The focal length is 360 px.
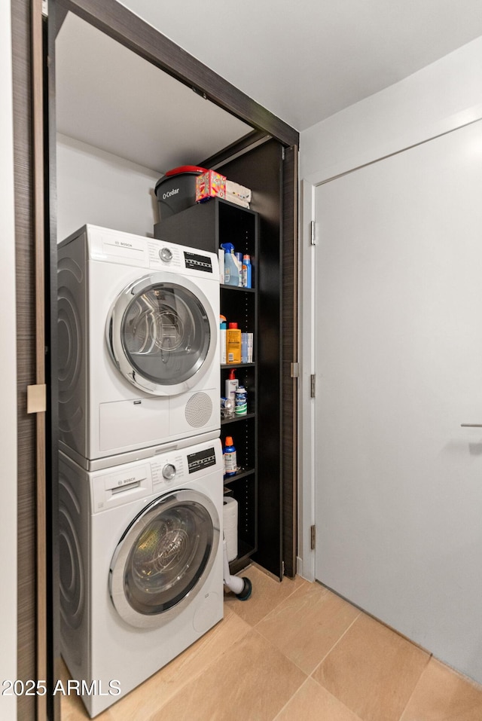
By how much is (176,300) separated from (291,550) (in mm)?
1491

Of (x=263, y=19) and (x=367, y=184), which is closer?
(x=263, y=19)

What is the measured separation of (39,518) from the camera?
1104mm

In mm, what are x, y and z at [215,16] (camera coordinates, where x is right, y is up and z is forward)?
(-91, 1201, 1271)

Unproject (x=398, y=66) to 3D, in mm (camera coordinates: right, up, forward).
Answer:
(640, 1198, 1485)

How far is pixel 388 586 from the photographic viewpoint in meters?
1.67

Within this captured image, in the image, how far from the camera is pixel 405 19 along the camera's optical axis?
128 cm

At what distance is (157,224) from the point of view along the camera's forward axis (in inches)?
87.2

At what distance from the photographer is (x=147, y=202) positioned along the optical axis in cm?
227

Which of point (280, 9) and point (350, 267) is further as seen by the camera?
point (350, 267)

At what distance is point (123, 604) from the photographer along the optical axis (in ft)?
4.30

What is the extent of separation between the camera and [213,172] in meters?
1.82

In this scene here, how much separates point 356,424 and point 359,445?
0.10 meters

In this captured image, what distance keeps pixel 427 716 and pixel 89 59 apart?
2.75 meters

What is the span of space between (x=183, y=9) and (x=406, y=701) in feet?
8.47

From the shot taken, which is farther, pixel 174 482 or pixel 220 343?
pixel 220 343

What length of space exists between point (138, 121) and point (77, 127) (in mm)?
327

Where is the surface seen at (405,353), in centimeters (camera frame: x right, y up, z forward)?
(72, 3, 158)

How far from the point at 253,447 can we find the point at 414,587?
38.6 inches

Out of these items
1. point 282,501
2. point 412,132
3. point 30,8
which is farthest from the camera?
point 282,501

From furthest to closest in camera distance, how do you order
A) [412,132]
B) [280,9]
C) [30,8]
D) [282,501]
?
[282,501]
[412,132]
[280,9]
[30,8]

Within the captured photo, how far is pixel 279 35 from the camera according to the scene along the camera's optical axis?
1355mm

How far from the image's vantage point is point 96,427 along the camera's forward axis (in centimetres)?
128
